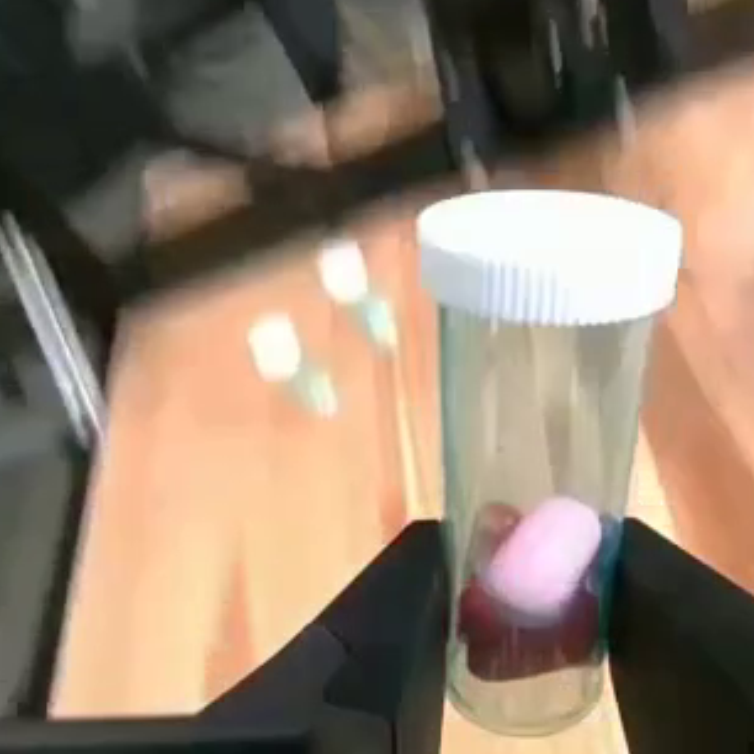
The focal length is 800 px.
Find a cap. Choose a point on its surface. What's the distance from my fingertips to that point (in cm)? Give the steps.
Where the fingertips would meet: pixel (535, 550), depth ~ 10.9 cm
Cap: pixel (535, 257), depth ~ 7.0 cm
Ahead = object depth - fingertip depth = 7.0 - 10.9 = -3.9 cm
Right of the fingertips ~ -0.4 cm
Down from the fingertips ~ -3.2 cm
Straight-line distance = sqrt(ahead**2 + right**2 + down**2) = sqrt((-3.9)**2 + (-0.4)**2 + (-3.2)**2) = 5.1 cm
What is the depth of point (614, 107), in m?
0.532
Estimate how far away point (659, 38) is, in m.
0.530
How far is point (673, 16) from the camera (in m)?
0.534
